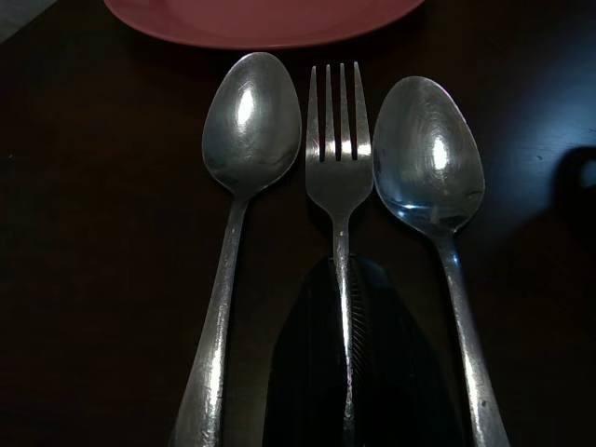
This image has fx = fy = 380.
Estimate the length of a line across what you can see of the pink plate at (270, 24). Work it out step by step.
Real size: about 11.9 cm
Endpoints: (128, 24), (386, 24)
Size in pixels = 386 - 128 = 258 px
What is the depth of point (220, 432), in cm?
8.8
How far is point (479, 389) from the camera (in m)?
0.093
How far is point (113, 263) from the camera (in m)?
0.120
